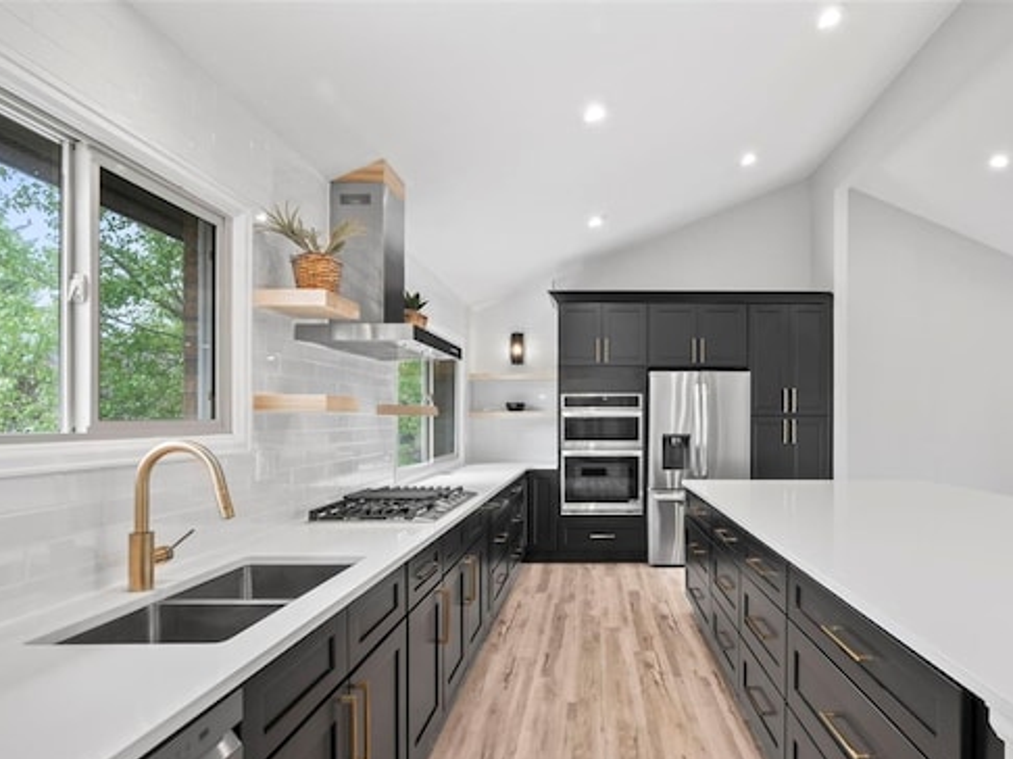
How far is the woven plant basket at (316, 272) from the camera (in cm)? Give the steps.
Edge pixels: (292, 271), (342, 271)
True span ≈ 19.0 cm
Apparent span = 342 − 292 = 50 px
Focal length ≈ 640 px
Distance = focal length × true span / apparent span = 640 × 19.0 / 50 = 243.2 cm
